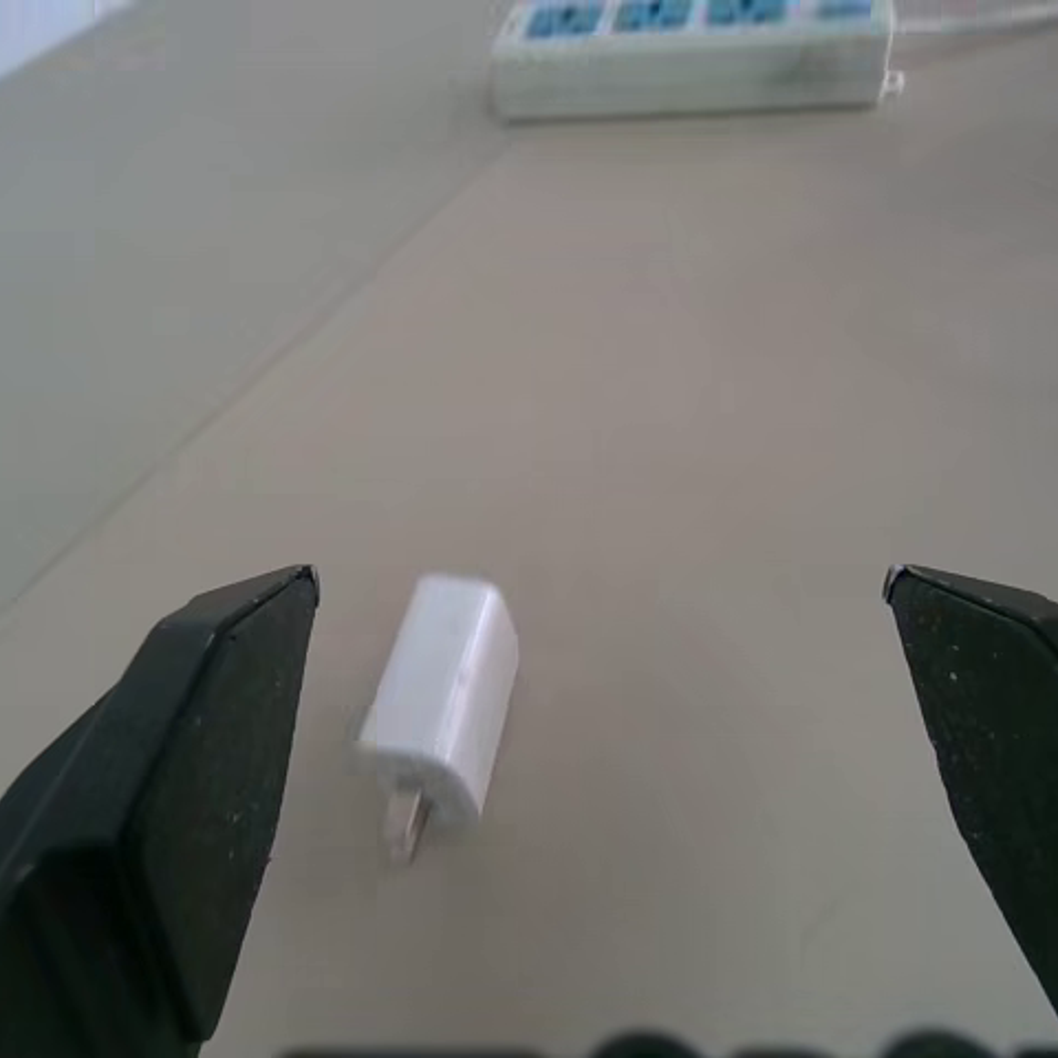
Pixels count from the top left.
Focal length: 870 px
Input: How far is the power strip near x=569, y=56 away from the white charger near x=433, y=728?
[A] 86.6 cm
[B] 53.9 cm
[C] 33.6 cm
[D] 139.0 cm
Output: C
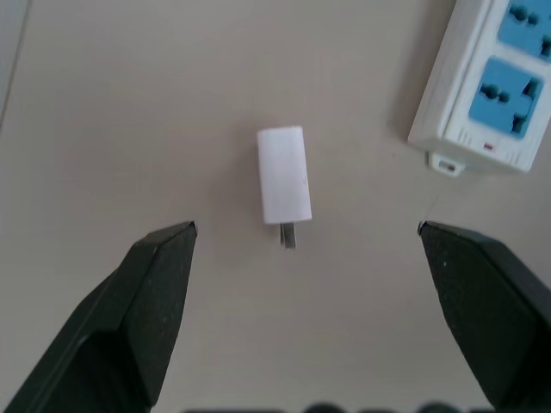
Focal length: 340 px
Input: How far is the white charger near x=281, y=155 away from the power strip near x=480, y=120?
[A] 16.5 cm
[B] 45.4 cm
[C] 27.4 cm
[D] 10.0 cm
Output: D
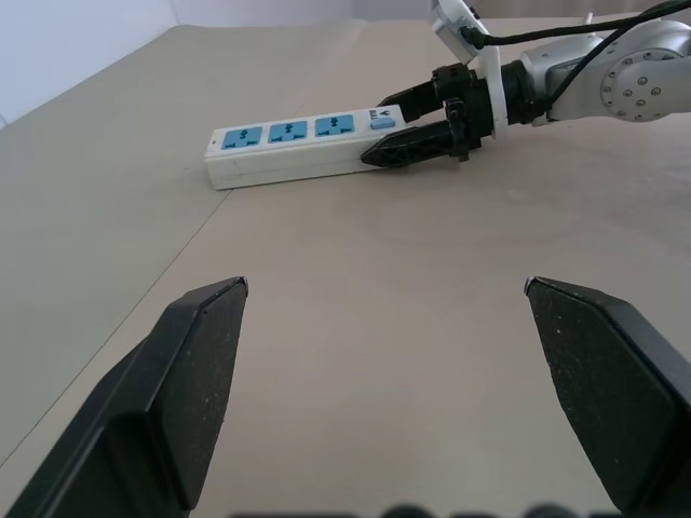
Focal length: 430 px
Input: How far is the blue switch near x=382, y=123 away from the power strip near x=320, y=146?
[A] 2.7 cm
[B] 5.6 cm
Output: B
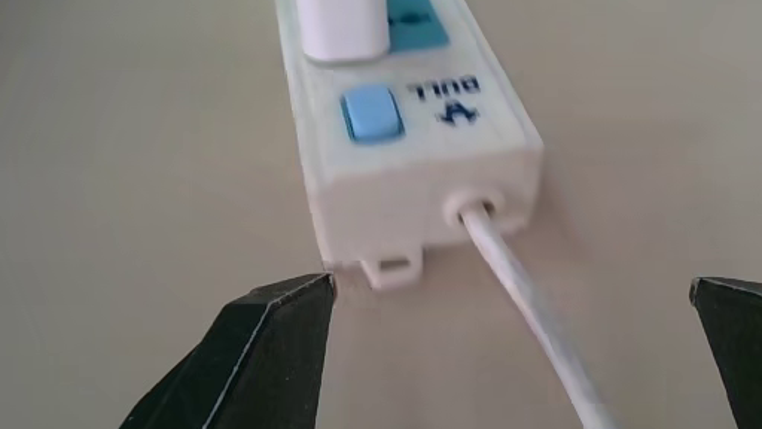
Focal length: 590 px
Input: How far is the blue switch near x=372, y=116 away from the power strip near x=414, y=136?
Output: 1.1 cm
